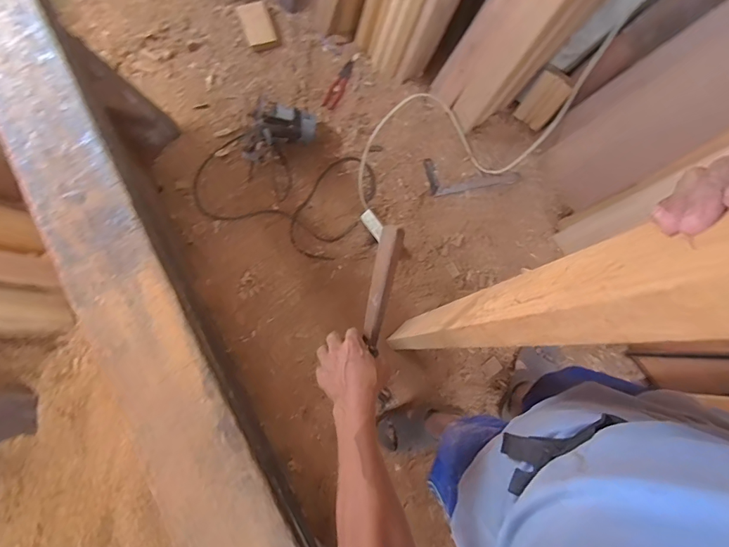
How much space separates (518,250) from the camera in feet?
4.443

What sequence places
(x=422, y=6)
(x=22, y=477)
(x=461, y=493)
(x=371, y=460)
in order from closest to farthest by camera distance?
1. (x=371, y=460)
2. (x=461, y=493)
3. (x=22, y=477)
4. (x=422, y=6)

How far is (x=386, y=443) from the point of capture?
1266 millimetres

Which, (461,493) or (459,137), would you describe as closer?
(461,493)

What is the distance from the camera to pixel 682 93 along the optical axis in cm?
108.1

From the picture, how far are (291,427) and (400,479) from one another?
0.358 meters

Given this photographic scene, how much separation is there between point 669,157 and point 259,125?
1148mm

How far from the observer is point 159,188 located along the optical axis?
1.361 meters

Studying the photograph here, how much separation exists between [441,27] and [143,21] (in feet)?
3.420

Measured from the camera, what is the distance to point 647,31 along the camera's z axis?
1.080 m

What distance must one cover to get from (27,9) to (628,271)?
1185mm

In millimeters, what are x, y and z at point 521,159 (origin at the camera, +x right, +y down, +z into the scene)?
(525, -380, 1398)

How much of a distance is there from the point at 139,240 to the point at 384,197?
790mm

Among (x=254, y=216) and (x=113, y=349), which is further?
(x=254, y=216)

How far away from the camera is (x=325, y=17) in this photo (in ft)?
4.669

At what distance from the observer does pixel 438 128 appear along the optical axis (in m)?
1.356

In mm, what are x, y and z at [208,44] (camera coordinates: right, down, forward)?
(-549, -806, 1454)

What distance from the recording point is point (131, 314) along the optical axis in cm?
73.9

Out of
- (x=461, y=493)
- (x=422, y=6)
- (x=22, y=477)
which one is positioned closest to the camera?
(x=461, y=493)

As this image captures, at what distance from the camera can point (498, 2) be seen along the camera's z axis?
110.7 cm

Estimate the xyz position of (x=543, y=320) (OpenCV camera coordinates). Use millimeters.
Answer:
(151, 40, 358)

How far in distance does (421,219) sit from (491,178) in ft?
0.911
